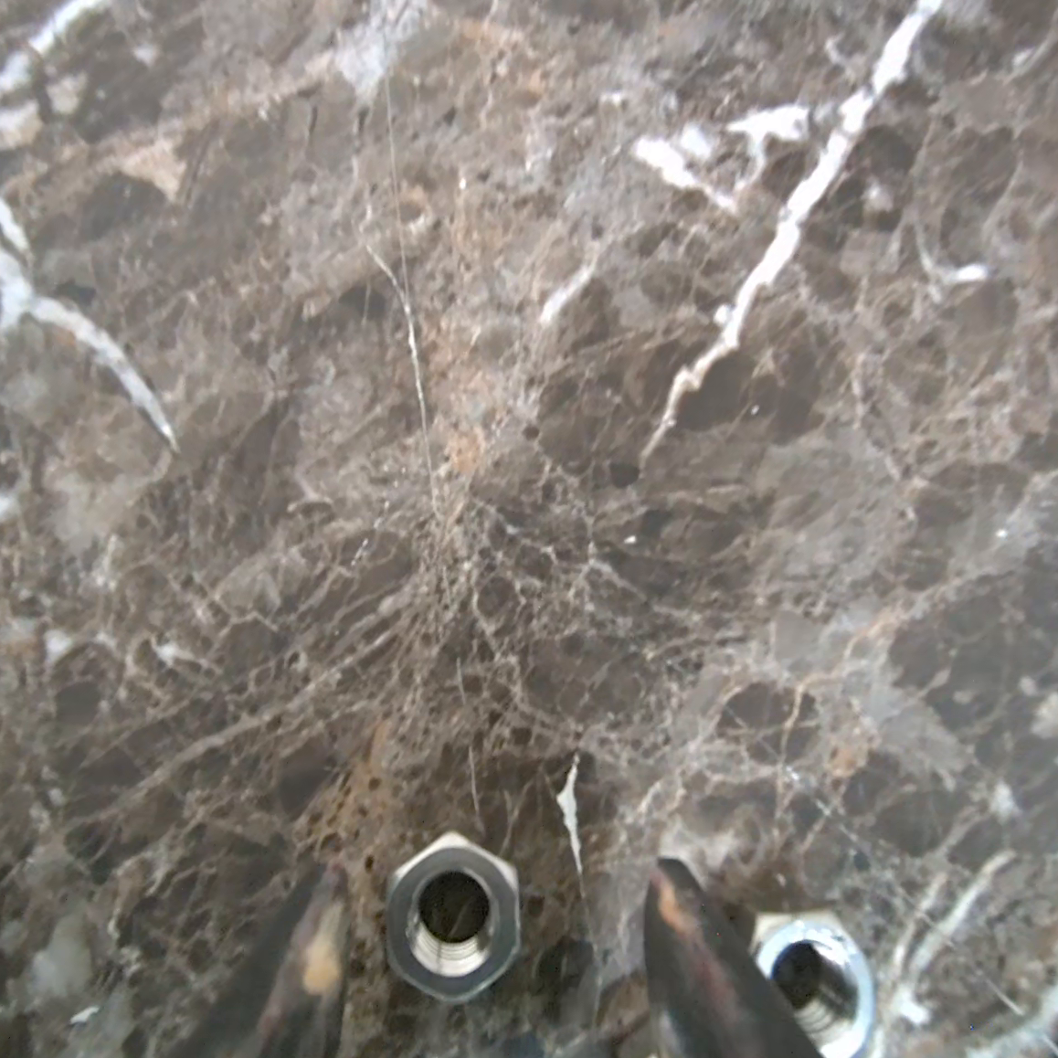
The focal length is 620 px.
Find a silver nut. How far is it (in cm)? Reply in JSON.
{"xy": [451, 888], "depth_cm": 10.9}
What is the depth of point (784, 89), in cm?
15.0
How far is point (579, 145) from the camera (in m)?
0.144
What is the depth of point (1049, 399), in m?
0.135
